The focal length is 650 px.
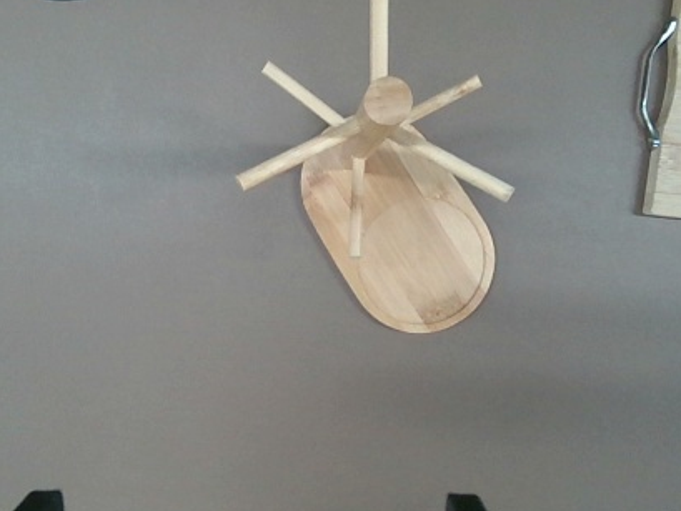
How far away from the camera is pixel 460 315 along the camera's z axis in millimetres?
622

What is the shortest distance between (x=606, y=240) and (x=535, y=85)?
0.16 m

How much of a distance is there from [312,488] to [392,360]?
0.495 feet

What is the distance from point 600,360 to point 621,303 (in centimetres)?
5.8

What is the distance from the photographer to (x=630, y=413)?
643mm

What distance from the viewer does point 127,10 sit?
597 mm

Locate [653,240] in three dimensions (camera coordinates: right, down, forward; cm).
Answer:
(29.7, -1.4, 63.6)

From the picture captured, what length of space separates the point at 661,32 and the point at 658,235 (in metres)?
0.19

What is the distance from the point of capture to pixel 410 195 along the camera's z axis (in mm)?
615

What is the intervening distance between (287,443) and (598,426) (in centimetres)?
30.6

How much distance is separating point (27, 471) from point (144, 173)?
0.32 m

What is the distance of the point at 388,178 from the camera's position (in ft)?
2.01

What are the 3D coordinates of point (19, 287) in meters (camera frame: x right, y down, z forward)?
(-0.311, 0.030, 0.602)

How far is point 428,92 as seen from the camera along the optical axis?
0.62 metres

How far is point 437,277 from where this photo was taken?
619 mm

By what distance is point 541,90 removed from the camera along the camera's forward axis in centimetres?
62.3

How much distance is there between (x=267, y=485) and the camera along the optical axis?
62.6cm

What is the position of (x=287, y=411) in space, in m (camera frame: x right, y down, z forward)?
(-0.053, 0.153, 0.624)

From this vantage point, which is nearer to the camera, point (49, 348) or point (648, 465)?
point (49, 348)

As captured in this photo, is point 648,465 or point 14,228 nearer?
point 14,228

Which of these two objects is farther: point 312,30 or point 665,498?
point 665,498
